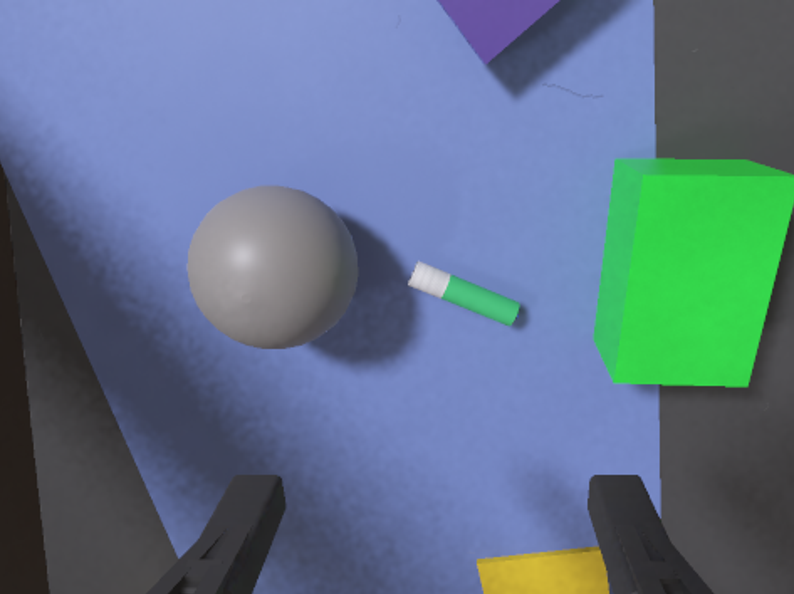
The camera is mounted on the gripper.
What is the projected distance from the fingertips to the ball @ (x=272, y=267) along the approach direction?
a) 0.033 metres b) 0.068 metres
b) 0.068 metres
For alignment with the point at (x=704, y=521), how much vertical motion in the tool frame does the gripper need?
a) 0.119 metres up b) 0.119 metres down
b) 0.119 metres down
What lateral offset separates the tile @ (x=546, y=578) from the gripper's fingertips?
a) 0.051 metres left b) 0.051 metres right
b) 0.051 metres right
Estimate depth: the block @ (x=689, y=269).
a) 0.100 metres b) 0.180 metres
b) 0.180 metres
What lateral correction lines the TCP up with the ball @ (x=272, y=267)?
a) 0.051 metres left b) 0.051 metres right
a) 0.051 metres left
distance left right from fingers to the block @ (x=689, y=269)?
a) 0.080 metres left b) 0.080 metres right
b) 0.080 metres right
